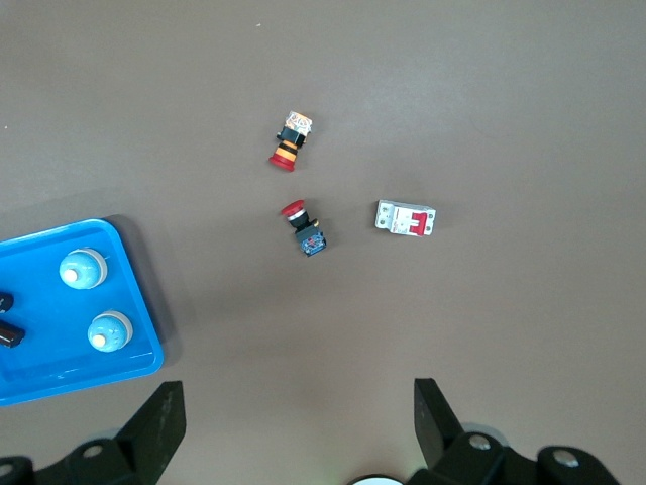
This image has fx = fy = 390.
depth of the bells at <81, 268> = 22.9 in
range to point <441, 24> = 20.4 in
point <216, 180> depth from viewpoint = 22.8 in
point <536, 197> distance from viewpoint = 22.3 in
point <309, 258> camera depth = 23.7 in
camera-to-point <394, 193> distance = 22.6 in
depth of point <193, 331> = 25.2 in
